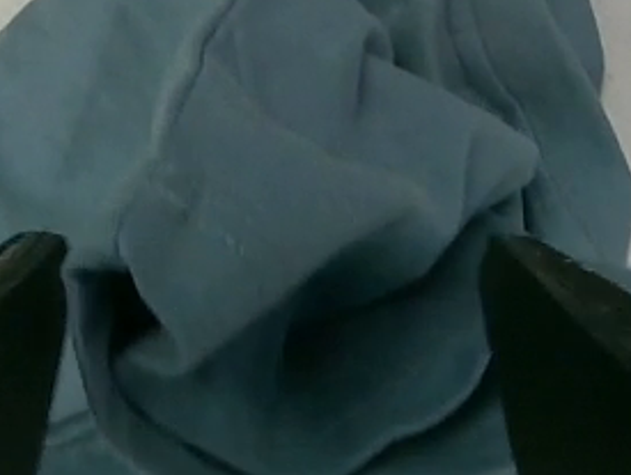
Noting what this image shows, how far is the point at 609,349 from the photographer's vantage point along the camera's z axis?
96mm

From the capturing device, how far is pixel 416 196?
0.18 meters

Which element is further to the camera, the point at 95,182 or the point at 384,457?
the point at 95,182

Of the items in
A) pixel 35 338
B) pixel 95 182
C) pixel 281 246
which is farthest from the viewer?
pixel 95 182

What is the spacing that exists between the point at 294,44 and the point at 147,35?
0.06 metres

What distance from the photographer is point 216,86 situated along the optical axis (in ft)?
0.53

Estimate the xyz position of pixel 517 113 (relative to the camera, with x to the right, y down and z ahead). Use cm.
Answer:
(5.2, -3.2, 23.4)

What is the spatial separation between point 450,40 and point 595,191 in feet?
0.21

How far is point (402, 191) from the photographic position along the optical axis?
17.5 cm

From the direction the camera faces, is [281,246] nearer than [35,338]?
No

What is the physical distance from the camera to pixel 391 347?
0.21 meters

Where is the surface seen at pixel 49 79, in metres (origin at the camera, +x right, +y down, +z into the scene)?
(-0.069, -0.041, 0.228)

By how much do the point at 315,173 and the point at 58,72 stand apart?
96 millimetres

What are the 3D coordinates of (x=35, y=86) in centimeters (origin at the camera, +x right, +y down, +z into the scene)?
(-7.3, -3.9, 22.9)

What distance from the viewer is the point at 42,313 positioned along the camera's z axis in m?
0.14

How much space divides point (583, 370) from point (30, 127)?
165 millimetres

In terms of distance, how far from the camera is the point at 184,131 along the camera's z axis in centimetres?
15.3

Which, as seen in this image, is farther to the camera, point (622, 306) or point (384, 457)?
point (384, 457)

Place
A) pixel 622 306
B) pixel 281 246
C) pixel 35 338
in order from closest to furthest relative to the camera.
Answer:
pixel 622 306 → pixel 35 338 → pixel 281 246

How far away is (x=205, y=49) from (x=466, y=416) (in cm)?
9.4

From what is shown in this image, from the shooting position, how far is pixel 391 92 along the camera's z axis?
18.7cm

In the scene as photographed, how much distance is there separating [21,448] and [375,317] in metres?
0.10

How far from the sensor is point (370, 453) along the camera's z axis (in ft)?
0.61
